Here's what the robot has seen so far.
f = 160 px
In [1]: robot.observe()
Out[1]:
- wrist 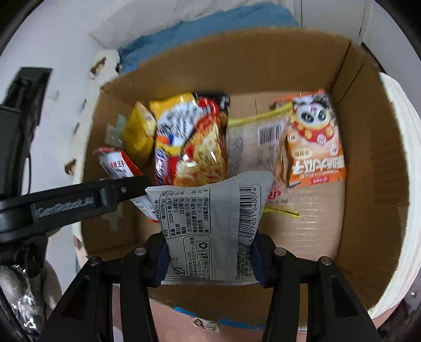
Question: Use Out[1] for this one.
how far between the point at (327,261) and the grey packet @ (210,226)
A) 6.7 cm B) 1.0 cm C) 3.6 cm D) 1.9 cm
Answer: A)

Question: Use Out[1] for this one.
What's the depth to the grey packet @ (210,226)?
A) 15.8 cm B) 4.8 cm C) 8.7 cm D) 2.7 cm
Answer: C)

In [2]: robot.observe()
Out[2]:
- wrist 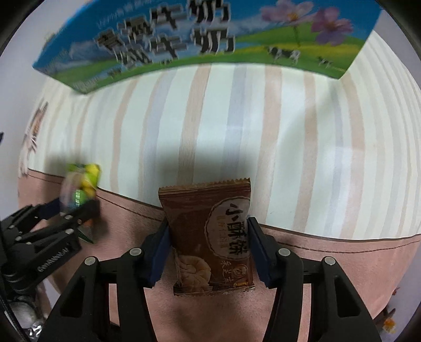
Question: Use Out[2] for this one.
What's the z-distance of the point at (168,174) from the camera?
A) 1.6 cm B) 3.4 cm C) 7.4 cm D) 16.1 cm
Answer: D)

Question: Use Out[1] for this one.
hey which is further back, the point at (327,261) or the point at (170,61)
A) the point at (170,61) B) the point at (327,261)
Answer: A)

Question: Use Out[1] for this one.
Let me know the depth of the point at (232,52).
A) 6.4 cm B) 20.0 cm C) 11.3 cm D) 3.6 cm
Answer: C)

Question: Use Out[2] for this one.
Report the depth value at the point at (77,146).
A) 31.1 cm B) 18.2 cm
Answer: B)

